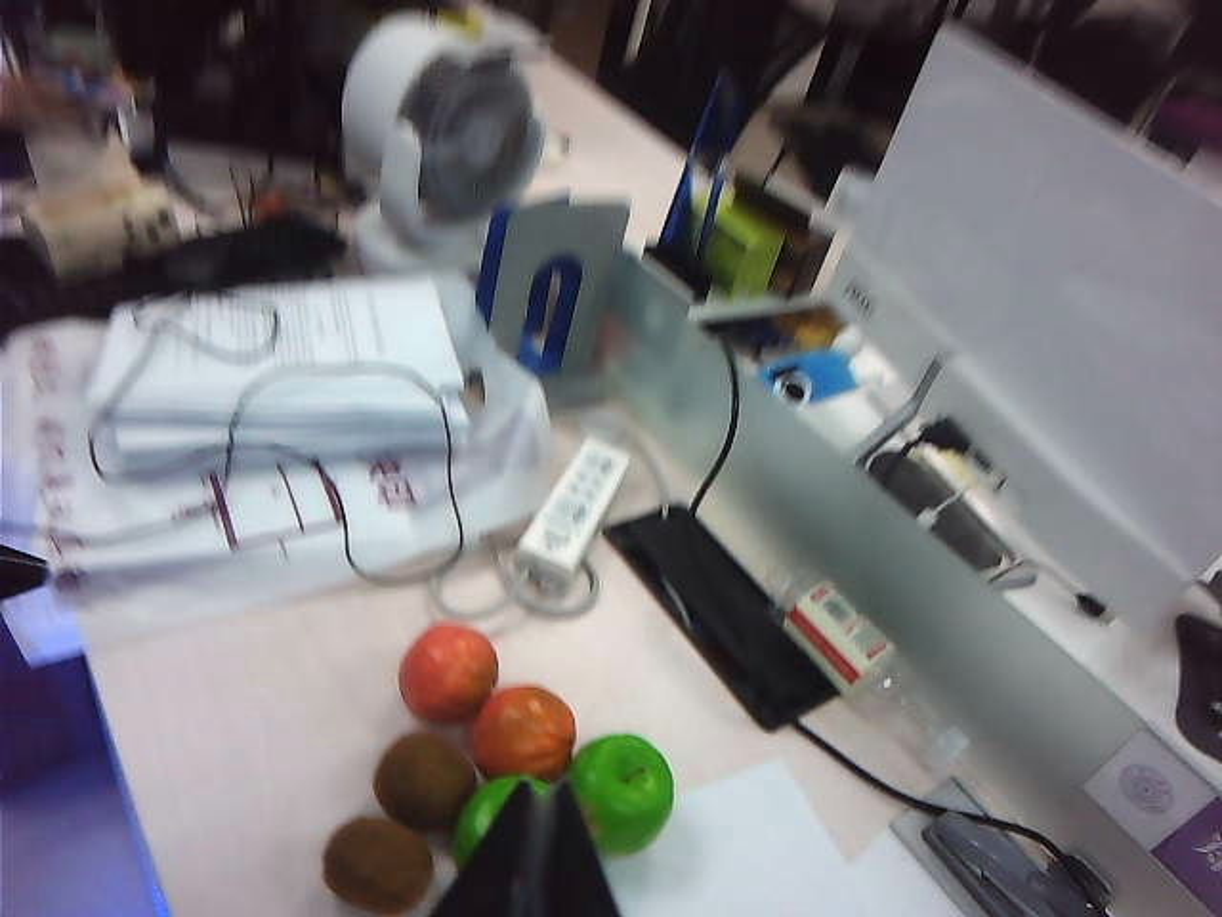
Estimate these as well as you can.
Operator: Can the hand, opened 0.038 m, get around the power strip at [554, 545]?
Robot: no
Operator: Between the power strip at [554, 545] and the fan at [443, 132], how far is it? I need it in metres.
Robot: around 0.516 m
